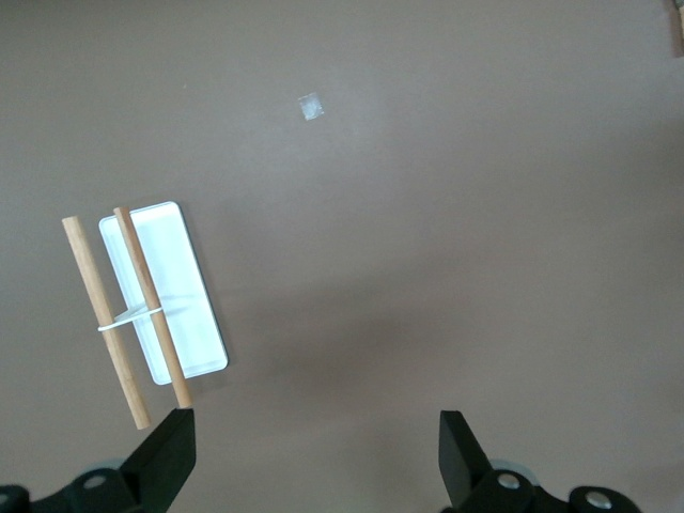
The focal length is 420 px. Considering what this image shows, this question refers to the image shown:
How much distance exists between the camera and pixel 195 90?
52.8cm

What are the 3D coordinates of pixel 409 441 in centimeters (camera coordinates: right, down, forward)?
(9.6, 27.3, 62.1)

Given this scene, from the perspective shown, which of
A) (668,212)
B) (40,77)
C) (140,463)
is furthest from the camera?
(668,212)

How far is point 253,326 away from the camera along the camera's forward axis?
58.0cm

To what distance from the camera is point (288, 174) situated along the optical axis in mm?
551

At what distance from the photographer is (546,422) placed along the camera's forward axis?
2.066 feet

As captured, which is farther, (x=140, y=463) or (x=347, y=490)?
(x=347, y=490)

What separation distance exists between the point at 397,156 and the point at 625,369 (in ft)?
1.556

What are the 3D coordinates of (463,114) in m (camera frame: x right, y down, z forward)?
(0.157, -0.195, 0.553)

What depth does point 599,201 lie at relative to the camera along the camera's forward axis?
0.582 metres

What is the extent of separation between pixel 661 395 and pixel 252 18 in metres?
0.802

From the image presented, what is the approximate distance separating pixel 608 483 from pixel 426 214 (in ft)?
1.722

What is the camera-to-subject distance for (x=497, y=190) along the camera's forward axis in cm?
57.1

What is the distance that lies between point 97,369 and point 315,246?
13.84 inches

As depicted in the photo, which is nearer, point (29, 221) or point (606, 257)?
point (29, 221)

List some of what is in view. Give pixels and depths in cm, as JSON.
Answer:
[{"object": "small white tray", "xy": [192, 321], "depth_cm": 56.8}]

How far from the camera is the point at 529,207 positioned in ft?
1.895

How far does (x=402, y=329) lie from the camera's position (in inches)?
23.37
